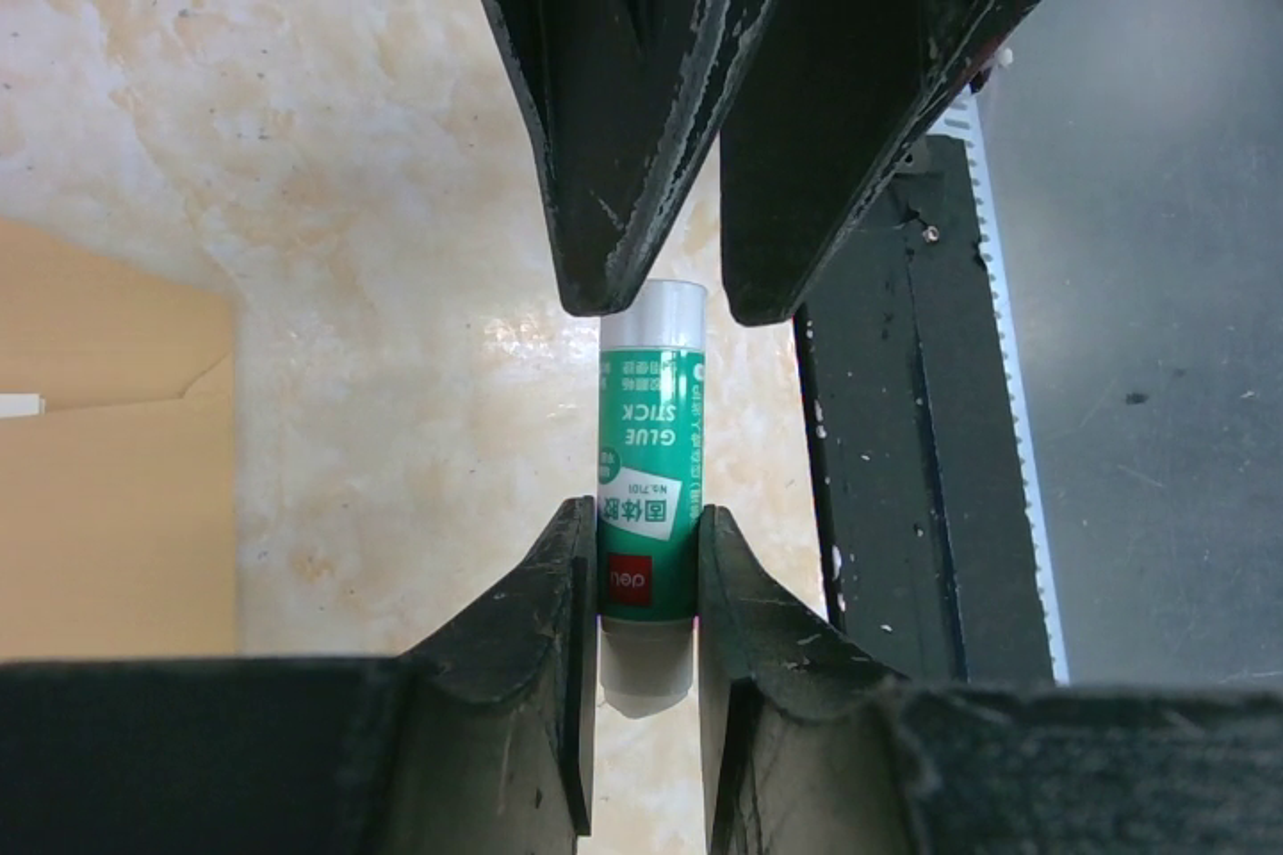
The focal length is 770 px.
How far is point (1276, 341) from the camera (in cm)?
48.9
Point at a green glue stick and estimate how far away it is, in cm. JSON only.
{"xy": [653, 339], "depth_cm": 13.3}
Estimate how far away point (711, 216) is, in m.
0.351
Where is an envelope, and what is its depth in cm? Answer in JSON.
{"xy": [59, 512], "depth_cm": 24.0}
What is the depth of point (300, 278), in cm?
27.9
